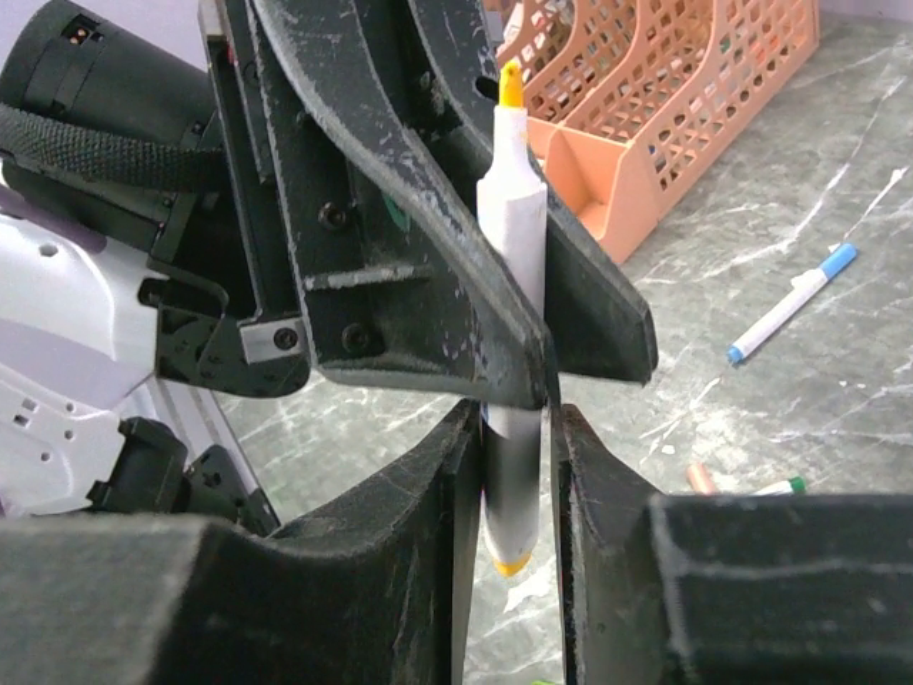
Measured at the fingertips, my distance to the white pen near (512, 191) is 61 millimeters.
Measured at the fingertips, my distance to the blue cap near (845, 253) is 383 millimeters.
